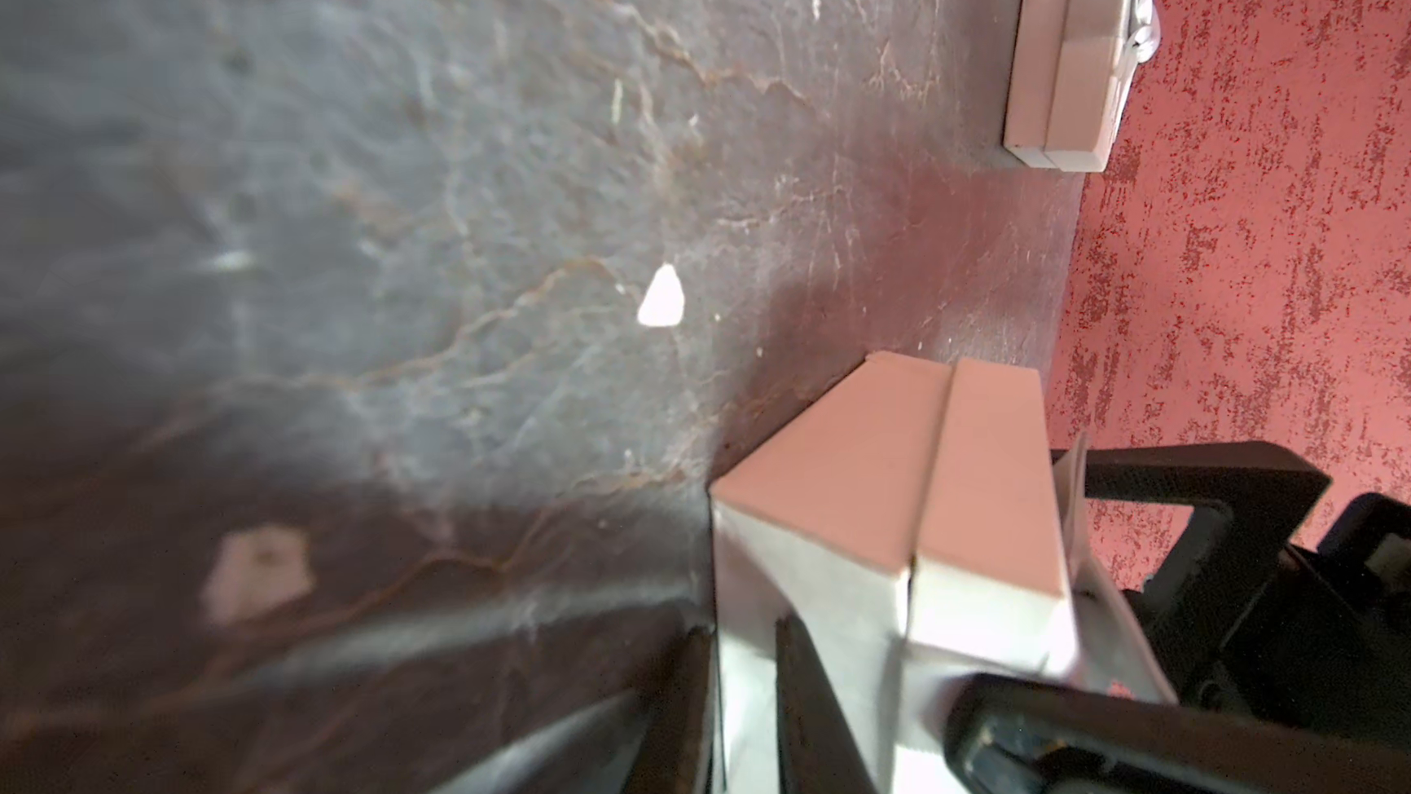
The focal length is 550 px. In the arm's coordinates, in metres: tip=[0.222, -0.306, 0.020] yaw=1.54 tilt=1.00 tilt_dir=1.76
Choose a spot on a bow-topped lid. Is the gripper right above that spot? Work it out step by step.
Bow-topped lid: at (986, 514)
Where the gripper would land: (747, 649)
Gap right in the picture ≈ 0.017 m
Gap up in the picture ≈ 0.028 m
Picture right, in the arm's axes = (cos(yaw), sin(yaw)) = (cos(1.54), sin(1.54)) = (0.031, 1.000)
Picture up, in the arm's axes = (-sin(yaw), cos(yaw)) = (-1.000, 0.031)
Move = gap right × picture right + gap up × picture up = 0.017 × (0.031, 1.000) + 0.028 × (-1.000, 0.031) = (-0.027, 0.018) m
Target = tip + move = (0.222, -0.306) + (-0.027, 0.018) = (0.195, -0.288) m
Length of the move = √((-0.027)² + 0.018²) = 0.032 m
Lined up (within 0.02 m)? 0.032 ≥ 0.02, so no
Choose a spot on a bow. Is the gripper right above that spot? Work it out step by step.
Bow: at (1145, 41)
Where the gripper would land: (747, 649)
Gap right in the picture ≈ 0.236 m
Gap up in the picture ≈ 0.121 m
Picture right, in the arm's axes = (cos(yaw), sin(yaw)) = (cos(1.54), sin(1.54)) = (0.031, 1.000)
Picture up, in the arm's axes = (-sin(yaw), cos(yaw)) = (-1.000, 0.031)
Move = gap right × picture right + gap up × picture up = 0.236 × (0.031, 1.000) + 0.121 × (-1.000, 0.031) = (-0.114, 0.240) m
Target = tip + move = (0.222, -0.306) + (-0.114, 0.240) = (0.108, -0.066) m
Length of the move = √((-0.114)² + 0.240²) = 0.266 m
Lined up (within 0.02 m)? 0.266 ≥ 0.02, so no
